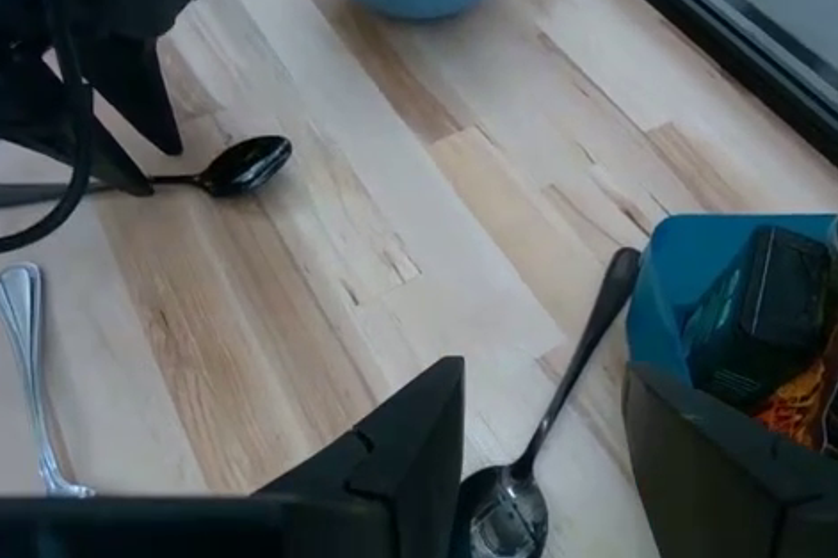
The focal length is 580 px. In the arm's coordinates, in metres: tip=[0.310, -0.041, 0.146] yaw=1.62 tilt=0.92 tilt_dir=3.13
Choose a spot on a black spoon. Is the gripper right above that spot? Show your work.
Black spoon: pixel (499, 537)
Spot straight below the gripper: (493, 521)
Error right in the image ≈ 0.002 m
Error up in the image ≈ -0.006 m
Image right, in the arm's axes = (cos(yaw), sin(yaw)) = (cos(1.62), sin(1.62)) = (-0.049, 0.999)
Image up, in the arm's axes = (-sin(yaw), cos(yaw)) = (-0.999, -0.049)
Move = error right × image right + error up × image up = 0.002 × (-0.049, 0.999) + (-0.006) × (-0.999, -0.049) = (0.006, 0.002) m
Goal = tip + move = (0.310, -0.041) + (0.006, 0.002) = (0.316, -0.039) m
Distance to move = √(0.006² + 0.002²) = 0.006 m
Lined up (within 0.02 m)? 0.006 < 0.02, so yes
